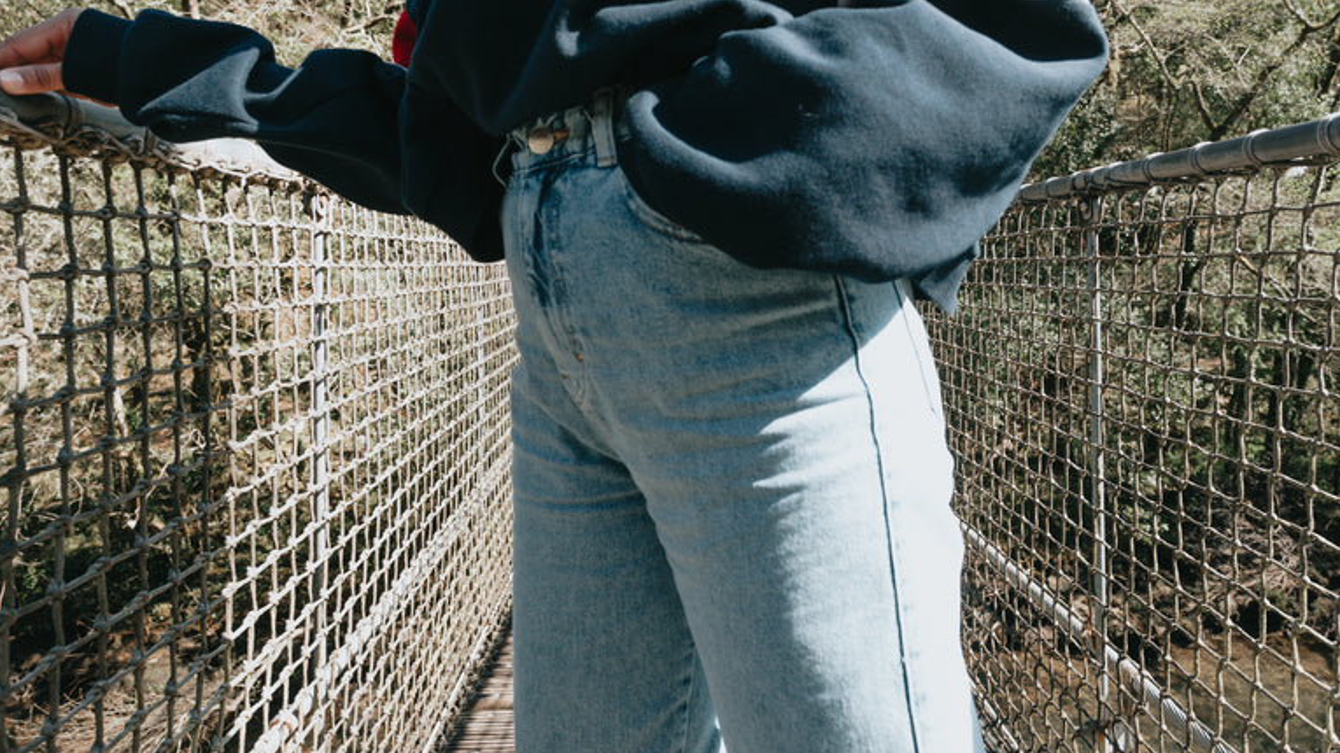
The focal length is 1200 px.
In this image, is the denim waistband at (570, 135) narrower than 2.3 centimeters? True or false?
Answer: False
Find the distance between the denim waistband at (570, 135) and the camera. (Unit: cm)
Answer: Maybe 99.4 centimeters.
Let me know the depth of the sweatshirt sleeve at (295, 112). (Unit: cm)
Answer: Approximately 119.0 centimeters.
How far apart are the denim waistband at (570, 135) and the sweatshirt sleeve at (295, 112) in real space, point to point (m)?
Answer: Just about 0.354 meters.
